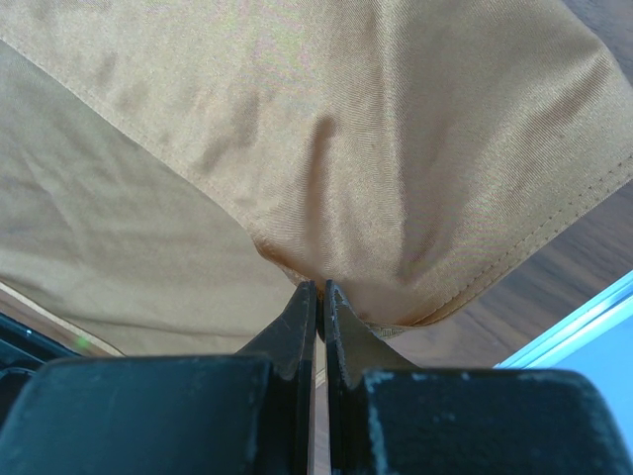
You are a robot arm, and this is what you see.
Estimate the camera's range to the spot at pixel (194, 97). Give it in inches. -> 7
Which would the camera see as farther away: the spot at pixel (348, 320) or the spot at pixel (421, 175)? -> spot at pixel (421, 175)
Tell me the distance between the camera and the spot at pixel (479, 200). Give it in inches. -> 6
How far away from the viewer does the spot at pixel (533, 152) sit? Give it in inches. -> 6
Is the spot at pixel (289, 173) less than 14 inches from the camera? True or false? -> true
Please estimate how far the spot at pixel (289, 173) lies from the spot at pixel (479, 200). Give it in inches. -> 3
